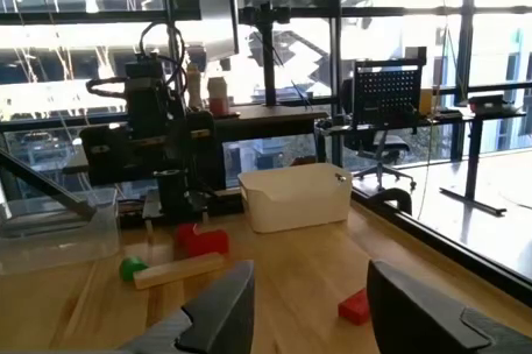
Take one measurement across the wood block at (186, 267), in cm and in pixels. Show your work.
Actual size ~ 12.4 cm
Edges: (134, 281), (223, 258)
Size in pixels = sqrt((223 - 134)**2 + (281 - 258)**2) = 92 px
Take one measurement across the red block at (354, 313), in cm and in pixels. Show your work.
Actual size ~ 3.2 cm
Edges: (350, 296), (357, 324)
Size in pixels = sqrt((357 - 350)**2 + (324 - 296)**2) = 29 px
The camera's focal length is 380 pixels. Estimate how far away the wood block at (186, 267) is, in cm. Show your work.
Distance = focal length * actual size / size in pixels = 380 * 12.4 / 92 = 51.2 cm
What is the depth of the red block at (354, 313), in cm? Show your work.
Distance = focal length * actual size / size in pixels = 380 * 3.2 / 29 = 41.9 cm
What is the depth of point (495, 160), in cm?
463.6
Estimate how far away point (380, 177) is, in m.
3.65
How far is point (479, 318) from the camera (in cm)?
7.0
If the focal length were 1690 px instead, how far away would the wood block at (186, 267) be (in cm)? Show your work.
Distance = focal length * actual size / size in pixels = 1690 * 12.4 / 92 = 227.8 cm
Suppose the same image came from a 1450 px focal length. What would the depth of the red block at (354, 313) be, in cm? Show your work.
Distance = focal length * actual size / size in pixels = 1450 * 3.2 / 29 = 160.0 cm
